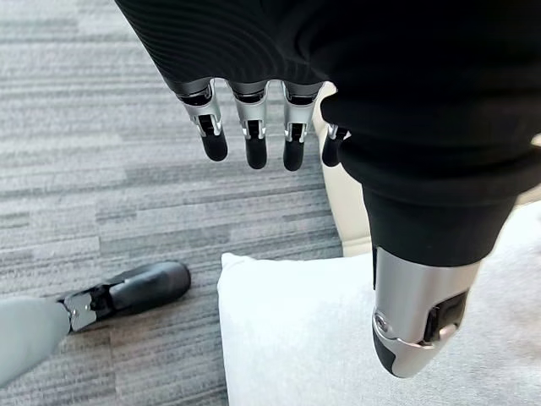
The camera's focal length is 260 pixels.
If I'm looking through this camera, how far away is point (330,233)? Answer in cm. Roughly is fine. 59 centimeters
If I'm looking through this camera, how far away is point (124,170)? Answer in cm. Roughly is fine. 54 centimeters
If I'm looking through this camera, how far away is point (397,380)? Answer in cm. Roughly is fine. 18 centimeters
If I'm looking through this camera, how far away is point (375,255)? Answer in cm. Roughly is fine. 8 centimeters
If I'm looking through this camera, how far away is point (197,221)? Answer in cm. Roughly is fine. 54 centimeters
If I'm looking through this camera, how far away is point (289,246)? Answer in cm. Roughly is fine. 57 centimeters
